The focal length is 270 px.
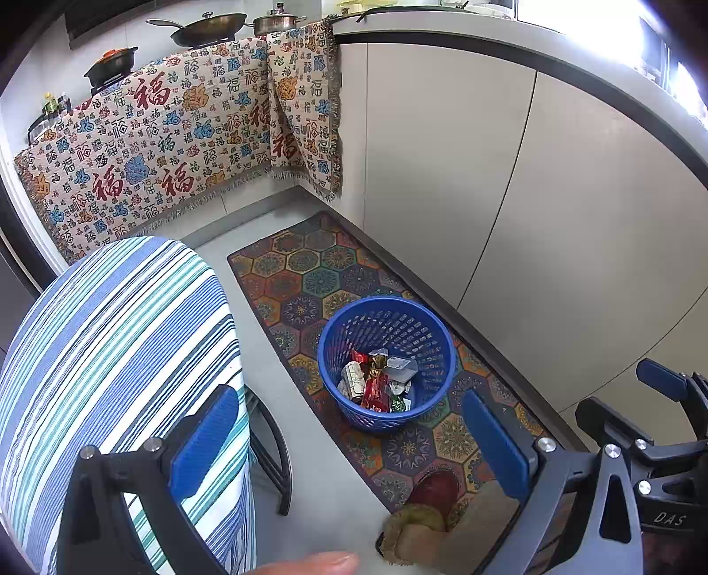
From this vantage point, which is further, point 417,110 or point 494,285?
point 494,285

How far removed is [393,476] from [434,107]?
818 mm

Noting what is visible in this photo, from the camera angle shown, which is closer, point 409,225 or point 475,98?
point 475,98

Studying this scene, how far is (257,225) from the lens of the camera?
3.641 feet

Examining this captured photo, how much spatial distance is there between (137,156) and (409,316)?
95.7cm

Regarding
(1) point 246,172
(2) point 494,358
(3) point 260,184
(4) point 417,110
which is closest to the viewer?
(4) point 417,110

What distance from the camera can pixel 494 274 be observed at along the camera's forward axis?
52.6 cm

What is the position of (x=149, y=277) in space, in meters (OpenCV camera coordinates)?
(-0.287, -0.040, 0.313)

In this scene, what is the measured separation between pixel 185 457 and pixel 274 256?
978mm

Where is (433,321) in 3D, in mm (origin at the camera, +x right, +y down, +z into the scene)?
(168, 32, 515)

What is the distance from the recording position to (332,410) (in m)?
0.655

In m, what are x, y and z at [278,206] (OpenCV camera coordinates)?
(-0.320, -0.448, 1.146)

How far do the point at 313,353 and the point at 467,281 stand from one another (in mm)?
453

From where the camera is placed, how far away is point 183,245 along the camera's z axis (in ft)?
1.160

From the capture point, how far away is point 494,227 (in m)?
0.465

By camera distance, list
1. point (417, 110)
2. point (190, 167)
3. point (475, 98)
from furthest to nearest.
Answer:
point (190, 167), point (417, 110), point (475, 98)

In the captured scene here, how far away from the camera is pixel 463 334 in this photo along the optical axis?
0.745m

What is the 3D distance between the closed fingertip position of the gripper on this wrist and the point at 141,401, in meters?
0.232

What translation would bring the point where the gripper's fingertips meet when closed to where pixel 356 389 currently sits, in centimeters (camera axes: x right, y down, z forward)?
(1.8, 14.7, 43.5)

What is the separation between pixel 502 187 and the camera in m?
0.404

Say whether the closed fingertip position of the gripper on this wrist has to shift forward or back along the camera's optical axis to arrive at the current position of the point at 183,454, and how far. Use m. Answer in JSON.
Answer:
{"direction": "back", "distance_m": 0.071}

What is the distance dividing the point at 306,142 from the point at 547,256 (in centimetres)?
76.4

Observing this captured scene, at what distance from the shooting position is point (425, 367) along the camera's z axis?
58.8 centimetres

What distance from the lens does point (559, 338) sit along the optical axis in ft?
1.436

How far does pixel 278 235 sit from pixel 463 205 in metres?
0.769

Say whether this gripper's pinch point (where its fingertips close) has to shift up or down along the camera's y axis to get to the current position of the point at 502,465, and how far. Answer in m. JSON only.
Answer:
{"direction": "down", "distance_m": 0.018}

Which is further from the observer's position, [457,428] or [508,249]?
[457,428]
